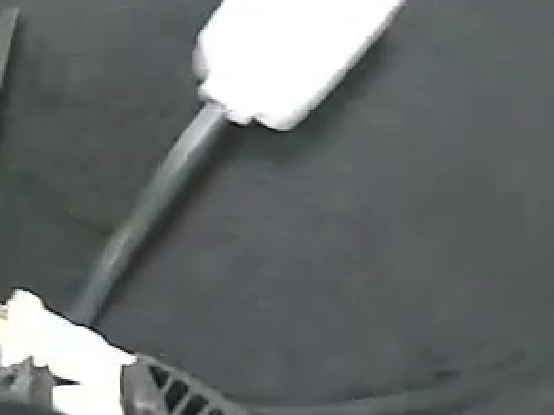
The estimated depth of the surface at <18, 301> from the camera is 191 mm.
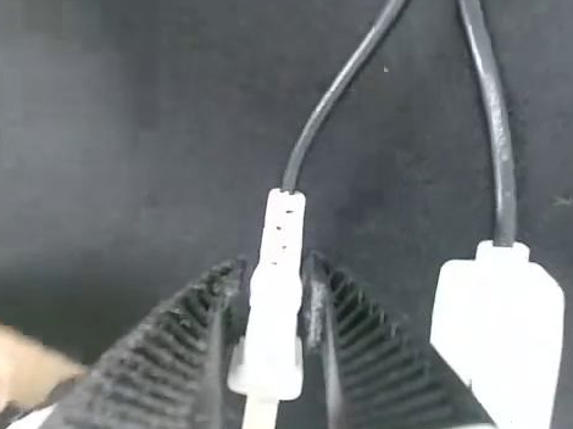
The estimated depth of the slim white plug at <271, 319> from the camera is 122 mm.
